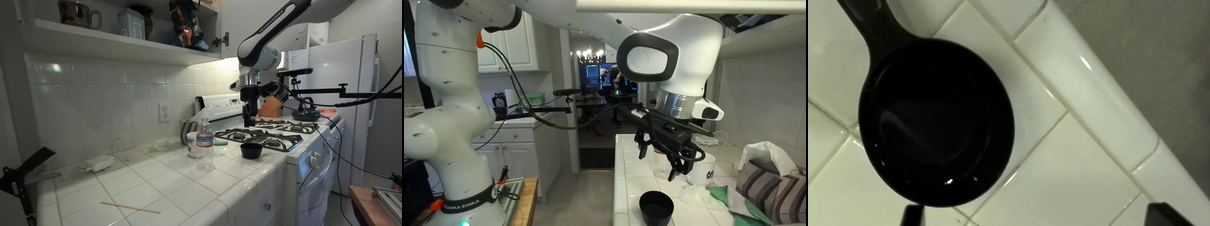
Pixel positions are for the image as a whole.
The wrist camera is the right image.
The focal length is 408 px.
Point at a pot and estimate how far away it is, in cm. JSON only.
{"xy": [935, 123], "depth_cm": 25.8}
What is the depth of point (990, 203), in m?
0.318
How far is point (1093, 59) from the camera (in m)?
0.297
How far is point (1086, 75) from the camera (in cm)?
29.9
